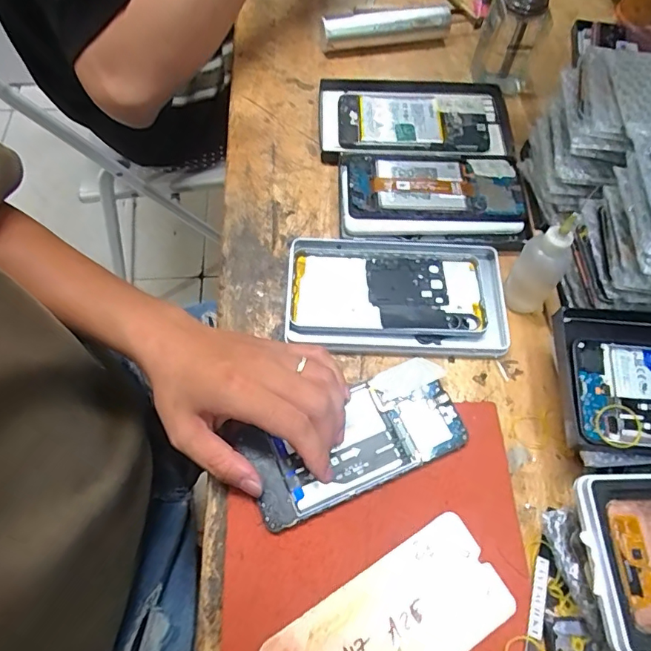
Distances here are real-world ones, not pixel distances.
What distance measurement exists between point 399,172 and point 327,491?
0.29 metres

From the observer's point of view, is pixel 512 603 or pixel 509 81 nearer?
pixel 512 603

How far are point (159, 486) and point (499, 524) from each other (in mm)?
325

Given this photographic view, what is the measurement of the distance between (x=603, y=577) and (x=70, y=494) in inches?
13.80

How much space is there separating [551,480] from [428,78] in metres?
0.42

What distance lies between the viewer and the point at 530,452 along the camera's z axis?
1.221 ft

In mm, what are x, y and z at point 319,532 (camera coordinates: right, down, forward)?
(-4, 144, 341)

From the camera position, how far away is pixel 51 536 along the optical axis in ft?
1.05

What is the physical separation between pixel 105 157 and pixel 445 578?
67.3cm

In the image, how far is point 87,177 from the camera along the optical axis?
769 mm

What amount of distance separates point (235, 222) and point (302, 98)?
6.55 inches

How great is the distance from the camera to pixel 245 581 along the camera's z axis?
0.33 m

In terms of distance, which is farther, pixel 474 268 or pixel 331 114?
pixel 331 114

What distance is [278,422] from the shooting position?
0.31m

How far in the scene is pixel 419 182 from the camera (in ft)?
1.47

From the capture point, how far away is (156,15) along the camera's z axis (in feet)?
1.37

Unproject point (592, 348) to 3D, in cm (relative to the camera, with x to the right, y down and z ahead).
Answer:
(18.8, 1.6, 34.7)

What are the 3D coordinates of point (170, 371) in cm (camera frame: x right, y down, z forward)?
(-10.5, 3.1, 33.4)

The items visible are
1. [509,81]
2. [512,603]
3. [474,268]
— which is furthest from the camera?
[509,81]

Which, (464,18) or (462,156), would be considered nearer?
(462,156)

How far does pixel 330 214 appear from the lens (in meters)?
0.46

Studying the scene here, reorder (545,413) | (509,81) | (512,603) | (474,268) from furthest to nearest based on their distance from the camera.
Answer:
(509,81) > (474,268) > (545,413) > (512,603)

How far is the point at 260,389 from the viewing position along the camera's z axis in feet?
1.04
